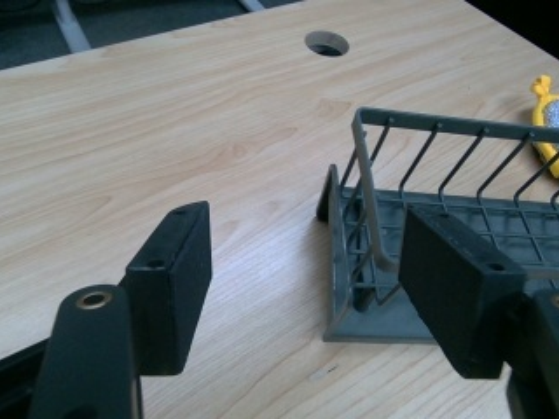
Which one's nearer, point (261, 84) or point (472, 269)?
point (472, 269)

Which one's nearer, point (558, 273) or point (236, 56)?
point (558, 273)

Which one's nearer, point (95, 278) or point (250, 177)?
point (95, 278)

